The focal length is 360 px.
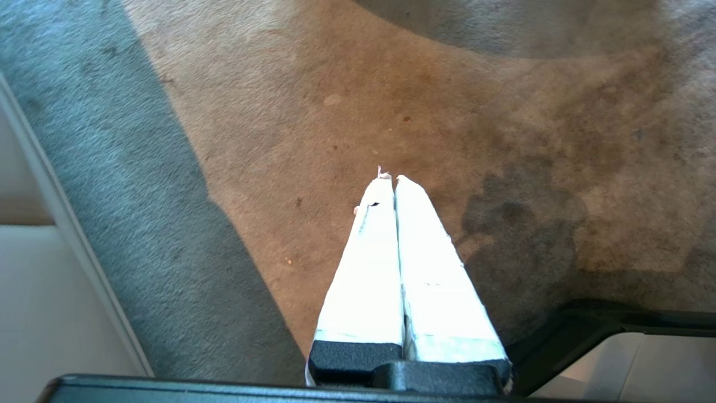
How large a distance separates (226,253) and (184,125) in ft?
0.741

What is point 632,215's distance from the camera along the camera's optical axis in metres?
0.579

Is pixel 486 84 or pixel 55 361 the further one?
pixel 486 84

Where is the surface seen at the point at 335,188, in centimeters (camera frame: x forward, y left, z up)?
(59.5, 3.6, 3.1)

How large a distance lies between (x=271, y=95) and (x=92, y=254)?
34.6 centimetres

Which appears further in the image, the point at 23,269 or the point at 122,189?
the point at 122,189

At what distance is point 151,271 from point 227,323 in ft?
0.508

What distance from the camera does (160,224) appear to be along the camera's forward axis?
0.607 m

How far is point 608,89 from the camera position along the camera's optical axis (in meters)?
0.581

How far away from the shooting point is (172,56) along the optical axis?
2.001 ft

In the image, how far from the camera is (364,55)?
1.960ft

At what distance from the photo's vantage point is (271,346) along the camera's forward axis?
0.597 meters

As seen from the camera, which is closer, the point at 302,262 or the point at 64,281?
the point at 64,281

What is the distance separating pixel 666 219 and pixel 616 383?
1.268ft

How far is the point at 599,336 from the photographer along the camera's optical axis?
0.335 meters

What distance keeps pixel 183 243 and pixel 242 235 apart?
0.102 metres

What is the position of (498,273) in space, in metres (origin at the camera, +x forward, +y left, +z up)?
(0.587, -0.227, -0.107)

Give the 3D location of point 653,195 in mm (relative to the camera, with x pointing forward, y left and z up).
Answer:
(578, -476, 19)

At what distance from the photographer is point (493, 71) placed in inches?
23.16

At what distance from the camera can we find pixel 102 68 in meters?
0.615

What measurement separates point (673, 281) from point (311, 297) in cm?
58.4
